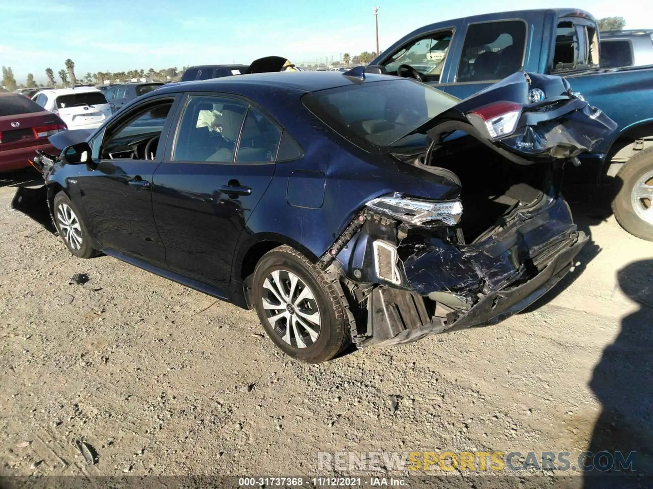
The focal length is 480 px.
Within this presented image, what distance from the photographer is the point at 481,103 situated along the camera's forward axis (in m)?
2.46

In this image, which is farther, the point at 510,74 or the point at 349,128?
the point at 510,74

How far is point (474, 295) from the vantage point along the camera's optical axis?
249 centimetres

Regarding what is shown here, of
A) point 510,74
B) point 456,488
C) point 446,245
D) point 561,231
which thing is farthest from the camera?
point 510,74

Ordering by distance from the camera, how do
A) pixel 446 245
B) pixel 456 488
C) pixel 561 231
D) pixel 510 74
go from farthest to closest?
pixel 510 74, pixel 561 231, pixel 446 245, pixel 456 488

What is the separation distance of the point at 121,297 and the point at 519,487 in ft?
11.6

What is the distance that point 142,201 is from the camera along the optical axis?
3.81 meters

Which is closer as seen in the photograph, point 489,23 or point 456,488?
point 456,488

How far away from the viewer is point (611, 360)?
2.87 m

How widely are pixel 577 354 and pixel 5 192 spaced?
945 cm

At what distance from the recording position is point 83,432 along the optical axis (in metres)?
2.68

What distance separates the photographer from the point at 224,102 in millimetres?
3322

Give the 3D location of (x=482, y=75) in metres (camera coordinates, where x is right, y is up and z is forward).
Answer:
(1.68, 1.82, 5.12)

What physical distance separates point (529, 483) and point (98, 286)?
3.97m

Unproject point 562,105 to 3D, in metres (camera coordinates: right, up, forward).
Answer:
(1.37, 0.81, 2.75)

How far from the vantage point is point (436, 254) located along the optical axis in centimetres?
248

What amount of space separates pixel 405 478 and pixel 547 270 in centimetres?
145

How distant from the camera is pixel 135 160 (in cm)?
394

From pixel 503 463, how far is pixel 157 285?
11.0ft

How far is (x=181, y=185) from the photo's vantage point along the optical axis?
3430 millimetres

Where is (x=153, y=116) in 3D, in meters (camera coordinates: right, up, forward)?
(-1.50, 1.10, 4.11)

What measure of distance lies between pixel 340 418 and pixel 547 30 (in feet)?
14.0

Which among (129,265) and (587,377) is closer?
(587,377)
